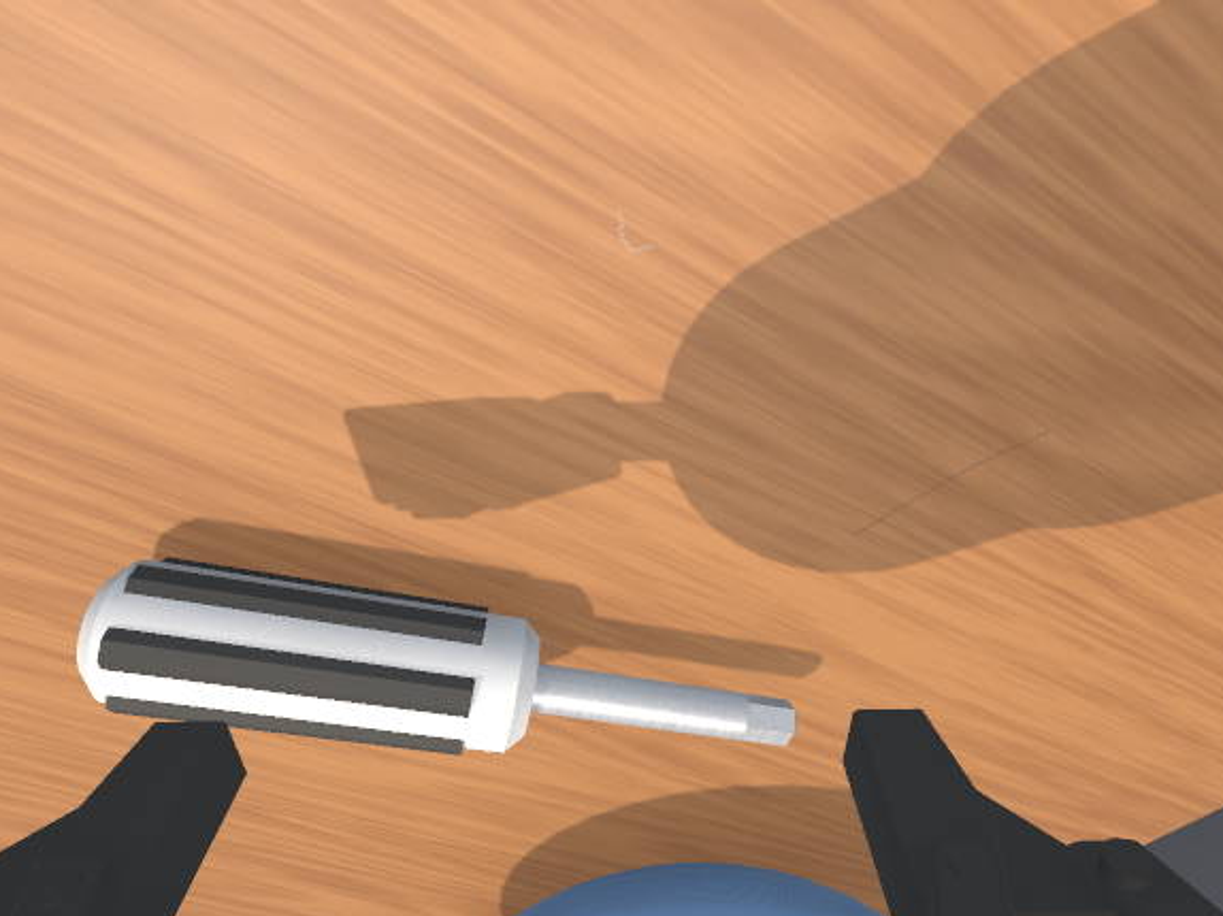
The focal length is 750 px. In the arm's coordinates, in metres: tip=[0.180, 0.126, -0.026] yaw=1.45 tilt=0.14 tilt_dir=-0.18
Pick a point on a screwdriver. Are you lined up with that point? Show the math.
Screwdriver: at (363, 665)
Going straight down, the gripper lands at: (565, 518)
Offset right in the image: about -0.033 m
Offset up in the image: about -0.014 m
Image right, in the arm's axes = (cos(yaw), sin(yaw)) = (cos(1.45), sin(1.45)) = (0.121, 0.993)
Image up, in the arm's axes = (-sin(yaw), cos(yaw)) = (-0.993, 0.121)
Move = offset right * image right + offset up * image up = -0.033 * (0.121, 0.993) + (-0.014) * (-0.993, 0.121) = (0.010, -0.034) m
New position = tip + move = (0.180, 0.126) + (0.010, -0.034) = (0.190, 0.092) m
Distance to move = sqrt(0.010^2 + (-0.034)^2) = 0.035 m
Lined up (within 0.02 m)? 0.035 >= 0.02, so no
